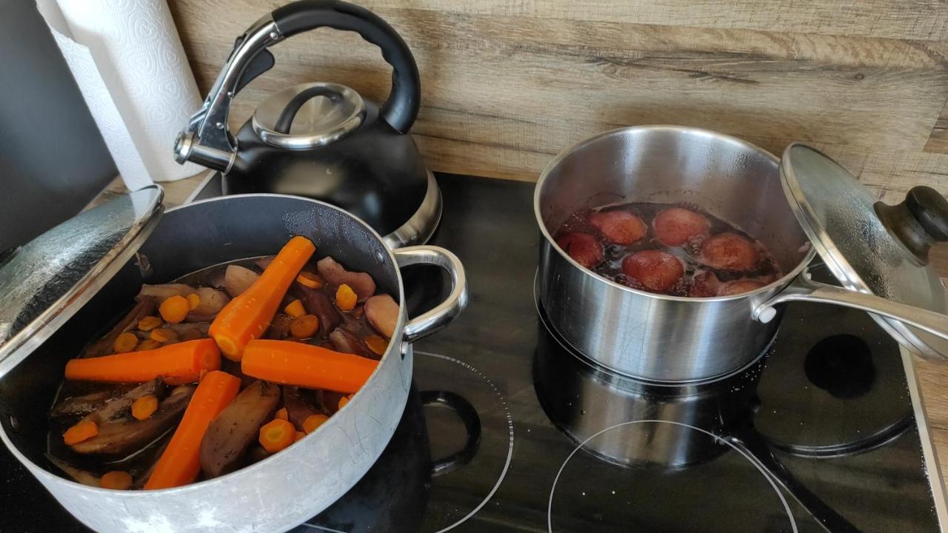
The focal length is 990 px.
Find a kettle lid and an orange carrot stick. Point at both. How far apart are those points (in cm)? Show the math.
Kettle lid: at (308, 115), depth ≈ 78.9 cm
Orange carrot stick: at (149, 363), depth ≈ 69.2 cm
Offset in the image plane ≈ 21.1 cm
Depth offset = 78.9 - 69.2 = 9.7 cm
Straight-line distance = sqrt(offset in the image plane^2 + depth offset^2) = sqrt(21.1^2 + 9.7^2) = 23.2 cm
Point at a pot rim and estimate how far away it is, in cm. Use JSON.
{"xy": [638, 291], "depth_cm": 65.5}
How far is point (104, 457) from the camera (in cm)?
66.1
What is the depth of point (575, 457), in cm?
68.7
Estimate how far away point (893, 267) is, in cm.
67.7
